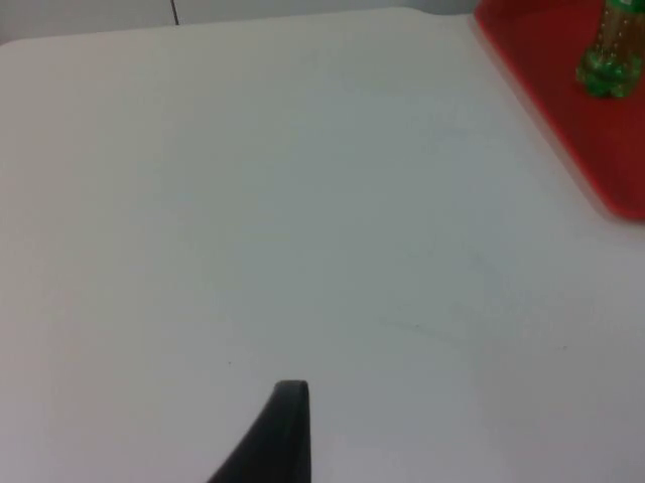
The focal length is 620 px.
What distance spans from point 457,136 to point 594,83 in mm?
149

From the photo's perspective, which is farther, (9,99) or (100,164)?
(9,99)

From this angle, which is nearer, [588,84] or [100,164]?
[100,164]

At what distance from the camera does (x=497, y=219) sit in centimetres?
51.4

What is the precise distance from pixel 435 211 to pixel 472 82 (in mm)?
189

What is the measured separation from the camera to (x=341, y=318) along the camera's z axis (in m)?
0.45

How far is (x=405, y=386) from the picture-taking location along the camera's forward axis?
0.42 meters

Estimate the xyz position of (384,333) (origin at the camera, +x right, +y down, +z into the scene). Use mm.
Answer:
(42, 58, 445)

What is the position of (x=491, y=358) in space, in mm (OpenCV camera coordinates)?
(115, 74, 432)

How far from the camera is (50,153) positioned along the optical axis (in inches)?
22.48

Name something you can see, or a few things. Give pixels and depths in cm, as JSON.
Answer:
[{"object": "desk", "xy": [301, 200], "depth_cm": 53.0}]

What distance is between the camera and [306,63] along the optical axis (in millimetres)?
658

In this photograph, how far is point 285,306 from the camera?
1.512 feet

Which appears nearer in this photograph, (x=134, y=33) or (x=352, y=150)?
(x=352, y=150)

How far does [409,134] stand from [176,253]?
0.24 m

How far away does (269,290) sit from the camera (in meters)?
0.47

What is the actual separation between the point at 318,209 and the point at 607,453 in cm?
27.8

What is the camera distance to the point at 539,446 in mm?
392
